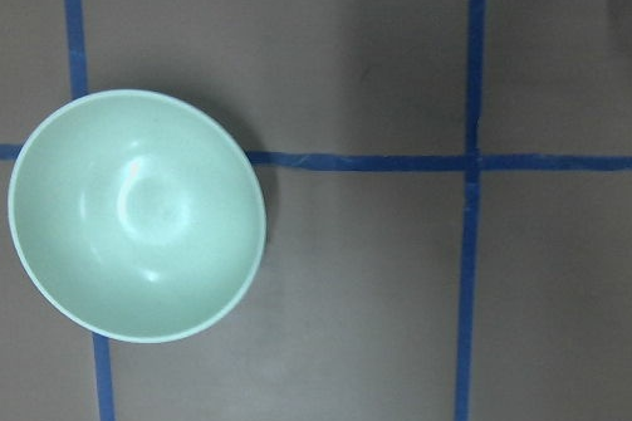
Looking through the camera, the green bowl is about 360 millimeters away.
The green bowl has a width of 132 millimeters.
